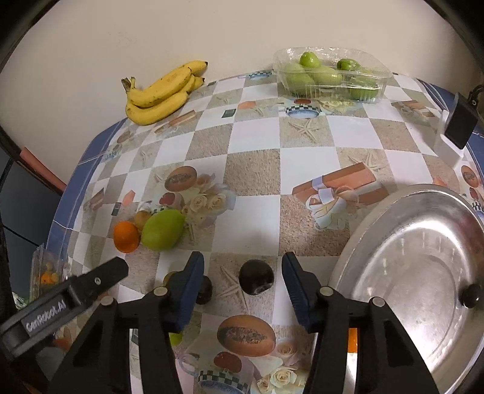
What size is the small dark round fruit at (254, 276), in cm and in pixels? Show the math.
Physical size ≈ 2.9 cm
Endpoints: (239, 284), (271, 268)
Size in pixels = √((271 − 239)² + (284 − 268)²) = 36 px
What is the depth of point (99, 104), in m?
0.41
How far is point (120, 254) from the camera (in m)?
0.22
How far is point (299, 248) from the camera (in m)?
0.16
